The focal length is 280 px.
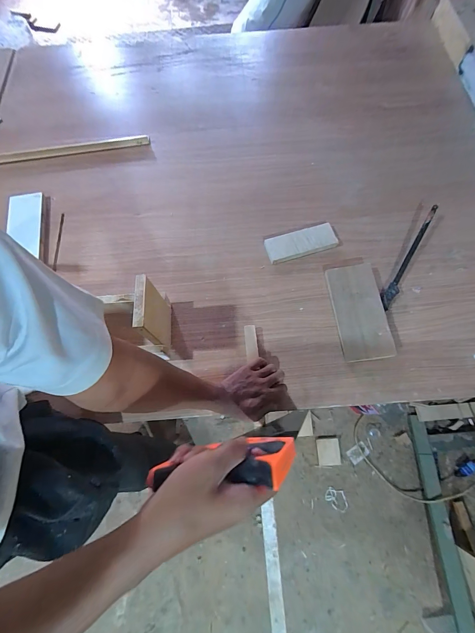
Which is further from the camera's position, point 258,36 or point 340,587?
point 340,587

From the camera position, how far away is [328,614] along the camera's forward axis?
999 mm

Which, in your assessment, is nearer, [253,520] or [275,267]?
[275,267]

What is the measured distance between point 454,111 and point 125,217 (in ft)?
3.082

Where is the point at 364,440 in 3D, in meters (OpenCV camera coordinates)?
(0.540, 0.528, 1.199)

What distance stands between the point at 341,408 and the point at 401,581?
611mm

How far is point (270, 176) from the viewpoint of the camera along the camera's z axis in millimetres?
743

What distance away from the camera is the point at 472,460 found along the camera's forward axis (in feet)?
3.728

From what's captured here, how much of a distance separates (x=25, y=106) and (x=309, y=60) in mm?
888

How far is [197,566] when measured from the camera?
1075 mm

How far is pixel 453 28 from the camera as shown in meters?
0.858

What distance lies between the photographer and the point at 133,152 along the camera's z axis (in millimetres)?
777

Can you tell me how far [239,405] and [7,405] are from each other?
346mm

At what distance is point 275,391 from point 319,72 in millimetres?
955

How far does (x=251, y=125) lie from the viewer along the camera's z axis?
0.817 m

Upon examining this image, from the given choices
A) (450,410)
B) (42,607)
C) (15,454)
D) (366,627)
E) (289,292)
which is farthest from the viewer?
(450,410)

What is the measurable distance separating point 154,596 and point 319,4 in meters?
2.979

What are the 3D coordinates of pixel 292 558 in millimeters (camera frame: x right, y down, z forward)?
(209, 920, 1072)

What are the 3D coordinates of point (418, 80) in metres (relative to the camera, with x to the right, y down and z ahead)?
(0.521, -0.678, 0.812)

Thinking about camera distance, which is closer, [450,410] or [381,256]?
[381,256]

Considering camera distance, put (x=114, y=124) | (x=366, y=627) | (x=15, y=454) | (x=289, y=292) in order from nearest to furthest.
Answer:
(x=15, y=454) < (x=289, y=292) < (x=114, y=124) < (x=366, y=627)

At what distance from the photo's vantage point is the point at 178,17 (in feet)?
6.664

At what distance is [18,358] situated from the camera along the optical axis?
7.71 inches
